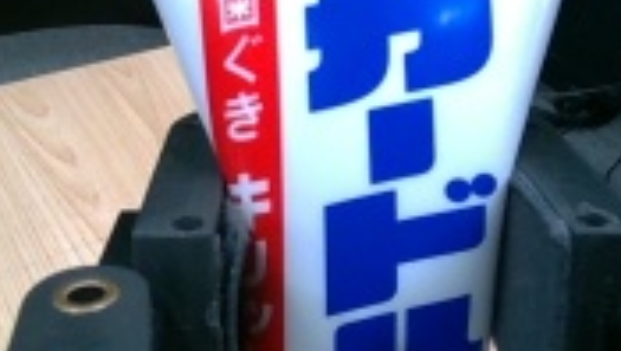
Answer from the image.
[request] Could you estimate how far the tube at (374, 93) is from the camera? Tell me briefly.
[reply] Looks like 7.6 cm.
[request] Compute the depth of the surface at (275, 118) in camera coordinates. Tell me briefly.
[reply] I'd say 7.6 cm.
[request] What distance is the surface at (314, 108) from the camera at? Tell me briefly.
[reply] The surface at (314, 108) sits about 7.6 cm away.
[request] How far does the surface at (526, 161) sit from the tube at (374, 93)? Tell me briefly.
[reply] About 2.2 cm, straight-line.
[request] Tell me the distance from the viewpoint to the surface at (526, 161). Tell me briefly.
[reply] Around 8.7 cm.
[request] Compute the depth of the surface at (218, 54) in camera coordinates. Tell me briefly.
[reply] The camera is 7.3 cm from the surface at (218, 54).
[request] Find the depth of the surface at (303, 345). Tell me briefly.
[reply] That's 8.7 cm.
